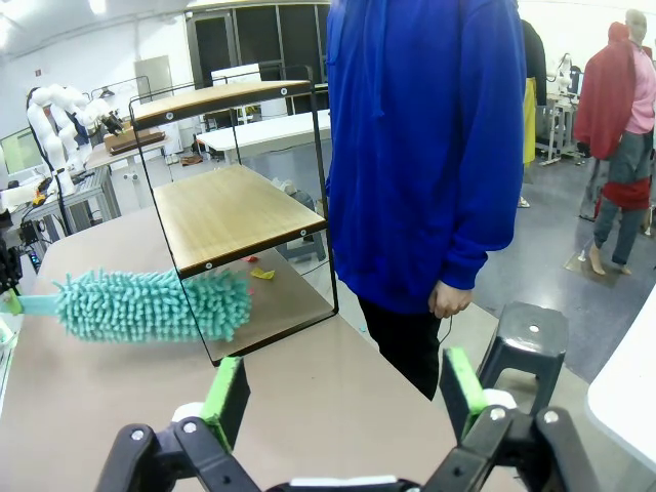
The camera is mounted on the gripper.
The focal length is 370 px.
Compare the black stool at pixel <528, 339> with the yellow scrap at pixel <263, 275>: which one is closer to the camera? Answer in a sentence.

Comparing how far the black stool at pixel <528, 339> and the yellow scrap at pixel <263, 275> are from the camera, the nearer is the yellow scrap.

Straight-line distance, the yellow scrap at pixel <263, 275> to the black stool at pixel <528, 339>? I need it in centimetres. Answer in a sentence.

The vector from the yellow scrap at pixel <263, 275> to the black stool at pixel <528, 339> has a length of 86.0 centimetres.

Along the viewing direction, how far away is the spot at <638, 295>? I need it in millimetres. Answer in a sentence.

Seen from the camera, the spot at <638, 295> lies at a depth of 1577 millimetres.

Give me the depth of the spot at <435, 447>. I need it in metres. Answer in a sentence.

From the viewpoint of this photo, the spot at <435, 447> is 0.355 metres away.

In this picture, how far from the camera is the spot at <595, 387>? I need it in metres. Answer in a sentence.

The spot at <595, 387> sits 0.370 metres from the camera.

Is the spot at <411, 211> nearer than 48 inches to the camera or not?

Yes.

